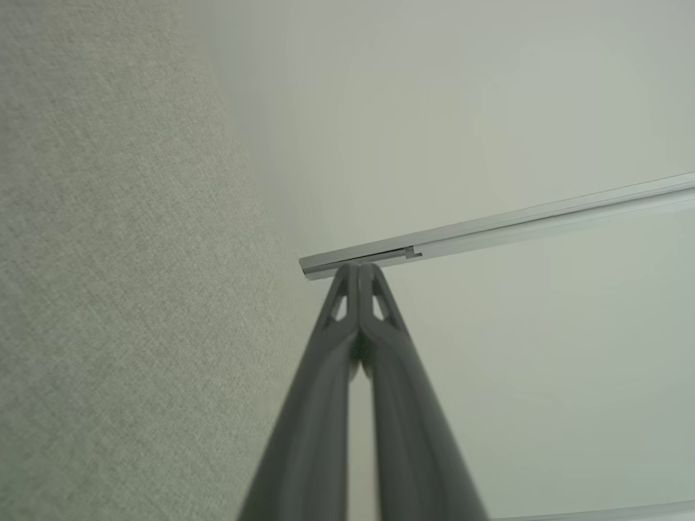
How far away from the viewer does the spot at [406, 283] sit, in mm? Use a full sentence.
In this image, the depth of the spot at [406, 283] is roughly 788 millimetres.
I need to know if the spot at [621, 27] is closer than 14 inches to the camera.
no
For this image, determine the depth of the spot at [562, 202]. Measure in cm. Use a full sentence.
The camera sees the spot at [562, 202] at a depth of 65.3 centimetres.
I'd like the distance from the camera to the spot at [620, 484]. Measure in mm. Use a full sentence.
The spot at [620, 484] has a depth from the camera of 944 millimetres.
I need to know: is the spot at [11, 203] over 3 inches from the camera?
yes
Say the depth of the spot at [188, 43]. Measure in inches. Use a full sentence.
The camera is separated from the spot at [188, 43] by 12.4 inches.
